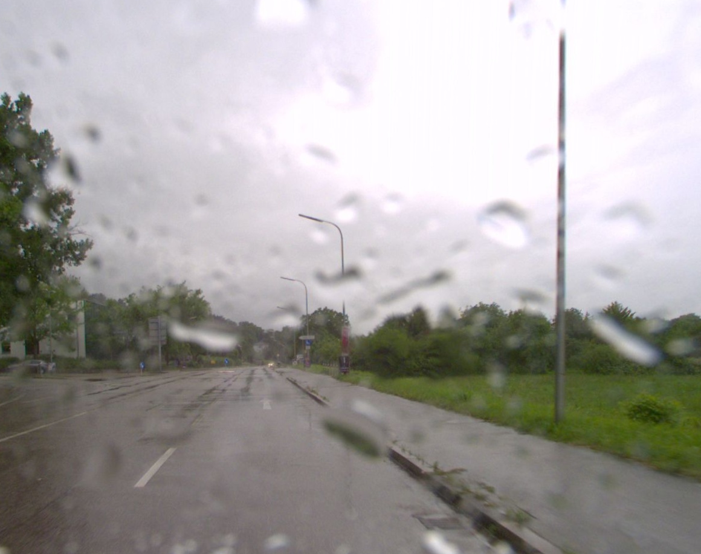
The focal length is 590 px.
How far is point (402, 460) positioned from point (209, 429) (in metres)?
4.96

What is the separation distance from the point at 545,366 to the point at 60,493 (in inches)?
3244

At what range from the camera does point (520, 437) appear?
9277 millimetres

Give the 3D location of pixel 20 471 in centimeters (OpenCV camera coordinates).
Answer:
(-440, 251, 690)

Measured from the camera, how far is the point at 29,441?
31.9ft

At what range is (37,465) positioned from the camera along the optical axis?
24.2ft

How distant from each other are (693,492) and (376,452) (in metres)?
4.84

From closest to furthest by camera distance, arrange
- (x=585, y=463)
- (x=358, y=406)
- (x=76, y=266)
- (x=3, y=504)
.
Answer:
(x=3, y=504) < (x=585, y=463) < (x=358, y=406) < (x=76, y=266)

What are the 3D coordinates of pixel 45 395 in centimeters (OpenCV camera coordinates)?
(-1301, 487, 2258)

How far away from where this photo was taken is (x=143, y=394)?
23.0 m

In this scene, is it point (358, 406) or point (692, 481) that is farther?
point (358, 406)

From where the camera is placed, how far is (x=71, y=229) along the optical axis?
2801 centimetres

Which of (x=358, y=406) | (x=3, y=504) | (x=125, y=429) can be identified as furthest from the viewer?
(x=358, y=406)

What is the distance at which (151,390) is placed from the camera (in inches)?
1022

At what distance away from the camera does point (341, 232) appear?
3302 centimetres

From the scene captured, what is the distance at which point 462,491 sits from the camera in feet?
20.0

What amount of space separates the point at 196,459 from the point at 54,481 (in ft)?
7.03

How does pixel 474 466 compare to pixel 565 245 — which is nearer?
pixel 474 466

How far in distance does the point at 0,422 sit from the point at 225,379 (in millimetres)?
52012

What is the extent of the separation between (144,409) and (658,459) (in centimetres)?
1330

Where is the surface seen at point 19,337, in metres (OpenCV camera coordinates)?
(-39.81, 6.79, 64.04)

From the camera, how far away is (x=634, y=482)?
20.1ft

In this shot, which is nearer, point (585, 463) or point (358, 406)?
point (585, 463)
